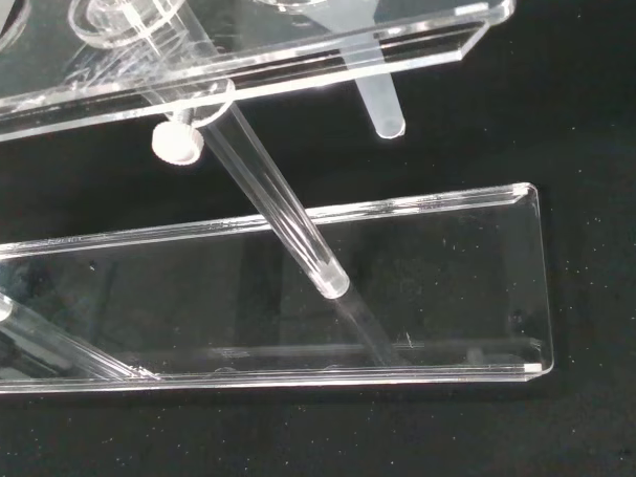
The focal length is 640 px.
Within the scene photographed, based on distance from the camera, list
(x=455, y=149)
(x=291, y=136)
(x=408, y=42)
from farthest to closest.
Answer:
1. (x=291, y=136)
2. (x=455, y=149)
3. (x=408, y=42)

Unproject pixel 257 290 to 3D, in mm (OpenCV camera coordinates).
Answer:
(-32, 28, 336)

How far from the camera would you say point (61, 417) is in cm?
34.0

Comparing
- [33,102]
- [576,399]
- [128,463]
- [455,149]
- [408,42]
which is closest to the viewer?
[408,42]

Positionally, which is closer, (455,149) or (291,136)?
(455,149)

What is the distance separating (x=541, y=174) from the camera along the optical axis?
31.9 cm

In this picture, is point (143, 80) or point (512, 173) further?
point (512, 173)

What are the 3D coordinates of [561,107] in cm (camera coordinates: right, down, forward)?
(12.7, -6.9, 33.6)

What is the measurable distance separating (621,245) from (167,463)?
233mm

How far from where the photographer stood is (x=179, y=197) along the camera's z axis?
394mm

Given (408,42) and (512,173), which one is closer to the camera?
(408,42)

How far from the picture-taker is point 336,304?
1.035 feet

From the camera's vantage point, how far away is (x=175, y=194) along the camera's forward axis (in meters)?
0.397

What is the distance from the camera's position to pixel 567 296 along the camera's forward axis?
0.283m

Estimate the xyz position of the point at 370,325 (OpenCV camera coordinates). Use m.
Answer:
(0.025, 0.042, 0.304)

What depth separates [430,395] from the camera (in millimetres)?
280

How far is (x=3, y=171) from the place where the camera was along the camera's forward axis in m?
0.465

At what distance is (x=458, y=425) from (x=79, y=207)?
279 mm

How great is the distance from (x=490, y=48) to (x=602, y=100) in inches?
2.93

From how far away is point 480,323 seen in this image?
0.942ft

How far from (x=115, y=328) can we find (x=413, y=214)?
0.568ft

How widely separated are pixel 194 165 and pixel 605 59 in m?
0.244

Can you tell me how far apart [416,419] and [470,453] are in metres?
0.026
